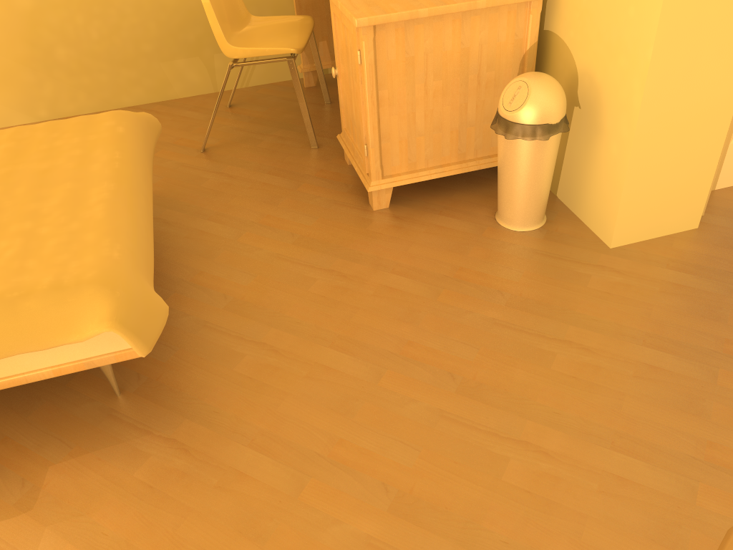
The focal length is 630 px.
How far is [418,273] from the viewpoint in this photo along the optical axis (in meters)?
2.10

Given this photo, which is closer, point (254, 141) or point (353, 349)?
point (353, 349)

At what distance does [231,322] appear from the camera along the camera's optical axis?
1973 millimetres

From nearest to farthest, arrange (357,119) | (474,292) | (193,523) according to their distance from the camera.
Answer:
(193,523), (474,292), (357,119)

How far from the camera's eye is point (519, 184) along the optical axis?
7.04 feet

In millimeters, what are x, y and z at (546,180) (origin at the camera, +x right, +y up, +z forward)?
(609, 319, 2149)

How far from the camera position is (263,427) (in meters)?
1.64

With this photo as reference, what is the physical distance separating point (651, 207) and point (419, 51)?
36.4 inches

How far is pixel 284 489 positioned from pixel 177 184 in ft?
5.27

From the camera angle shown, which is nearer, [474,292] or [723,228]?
[474,292]

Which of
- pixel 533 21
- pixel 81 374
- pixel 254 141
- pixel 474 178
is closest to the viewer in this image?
pixel 81 374

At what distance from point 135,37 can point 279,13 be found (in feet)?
2.43

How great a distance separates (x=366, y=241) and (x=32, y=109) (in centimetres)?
212

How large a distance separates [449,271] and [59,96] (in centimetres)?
238

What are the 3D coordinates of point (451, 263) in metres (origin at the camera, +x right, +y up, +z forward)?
(0.29, 0.04, 2.14)

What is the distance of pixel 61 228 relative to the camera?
5.47 ft

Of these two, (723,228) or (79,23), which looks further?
(79,23)

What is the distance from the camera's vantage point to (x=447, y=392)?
5.57ft

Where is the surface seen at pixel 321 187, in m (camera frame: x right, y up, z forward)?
(-0.19, 0.35, 2.59)

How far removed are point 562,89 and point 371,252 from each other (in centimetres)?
81

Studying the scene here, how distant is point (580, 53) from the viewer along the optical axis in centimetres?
207

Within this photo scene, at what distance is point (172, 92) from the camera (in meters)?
3.42

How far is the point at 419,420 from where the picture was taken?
5.34ft
